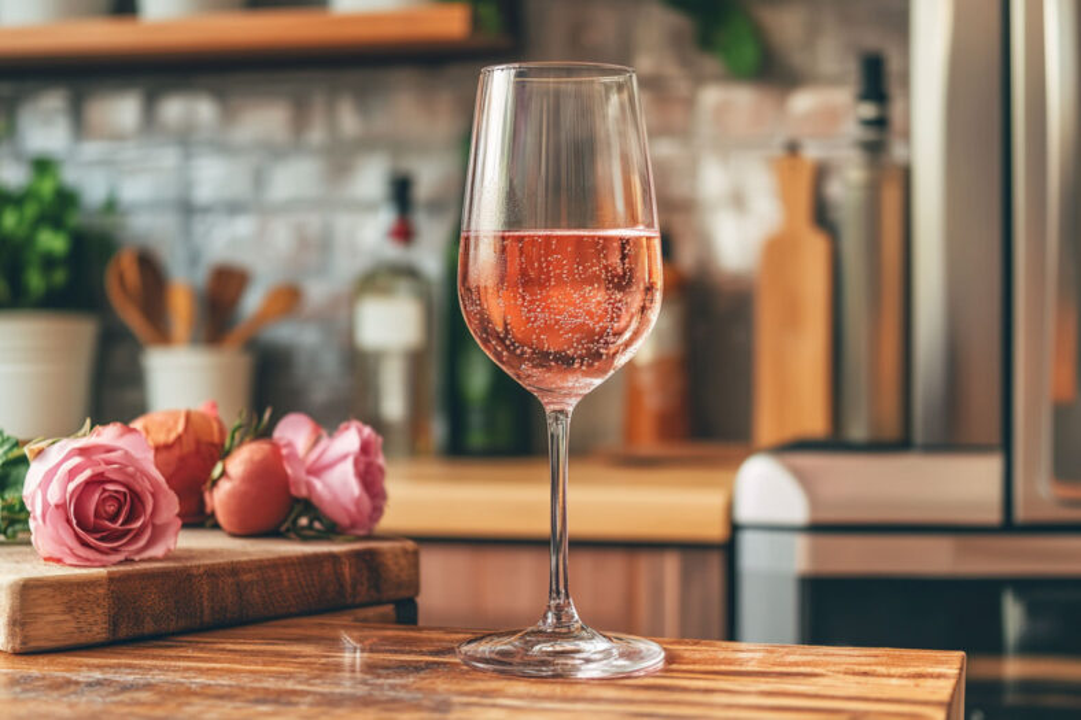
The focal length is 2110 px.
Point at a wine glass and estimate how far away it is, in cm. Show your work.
Position in the image: (561, 298)
Edge pixels: (557, 63), (561, 676)
Apparent span = sqrt((561 - 557)^2 + (676 - 63)^2) = 613 px
Physical span ≈ 23.7 cm
Depth = focal length * physical span / apparent span = 2110 * 23.7 / 613 = 81.6 cm
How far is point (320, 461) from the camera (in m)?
0.890
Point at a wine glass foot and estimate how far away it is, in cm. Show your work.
Position in the image: (563, 654)
Edge pixels: (458, 652), (661, 657)
Apparent span = sqrt((661 - 458)^2 + (657 - 652)^2) = 203 px
Physical span ≈ 7.7 cm
Depth = focal length * physical span / apparent span = 2110 * 7.7 / 203 = 80.0 cm
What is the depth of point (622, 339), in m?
0.821
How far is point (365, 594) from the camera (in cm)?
88.6
